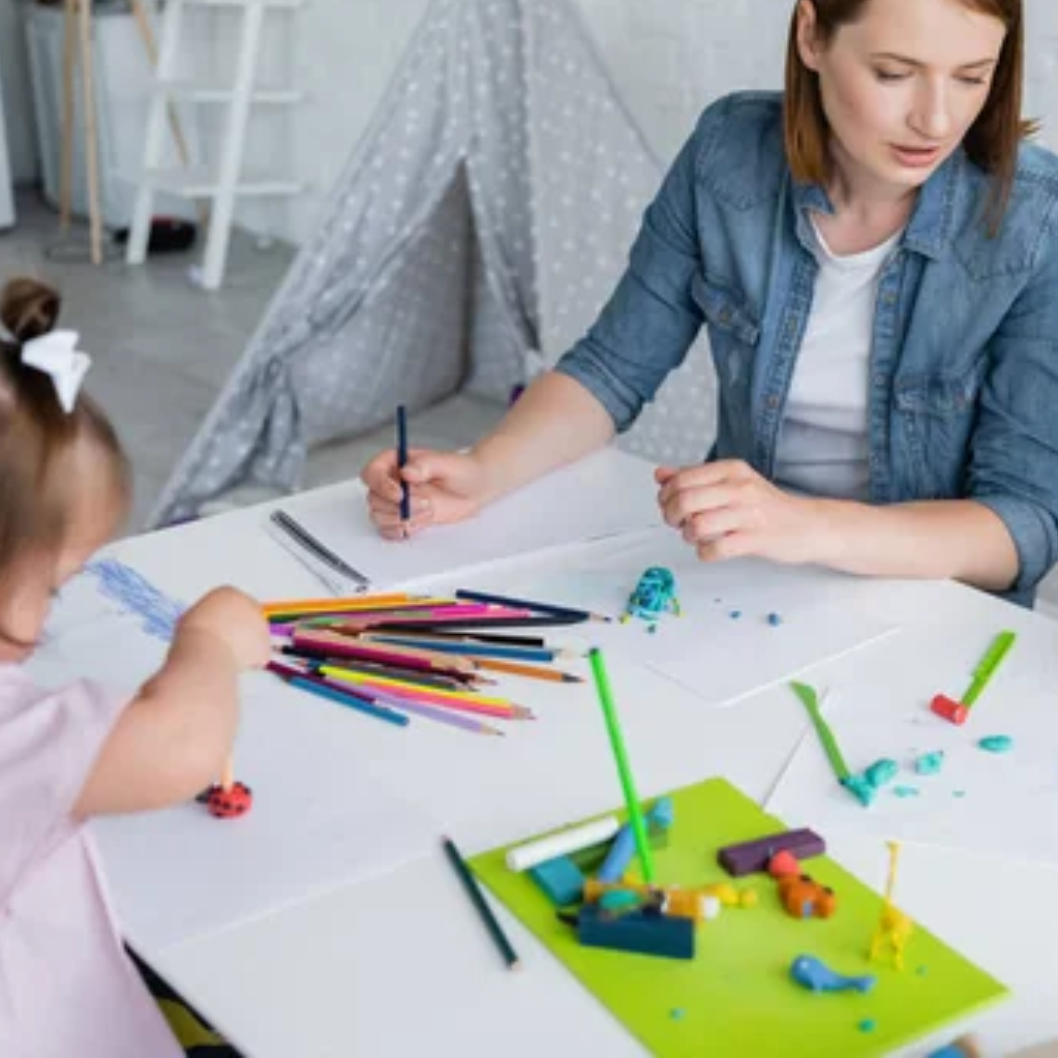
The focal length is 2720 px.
### Work out how far the purple pencil at (407, 705) is from the camera's viewpoint. (in feet) Round it.
5 feet.

### What's the depth to the spot at pixel (684, 665)? (in feet) Round it.
5 feet.

### How much more remote from the camera is the spot at pixel (572, 578) than the green pencil at (622, 764)? (in feet) Round it.
1 foot.

### Find the depth of the colored pencil at (417, 622). (in feet) Round it.
5 feet.

### the camera and the spot at pixel (156, 780) more than 2 feet apart? Yes or no?
Yes.

### Is the separation between the spot at pixel (88, 659) and the camera under 3 feet? Yes or no?
No.

### Find the distance between the green pencil at (622, 764) and the spot at pixel (88, 659). (in feet) Round it.
1 foot.

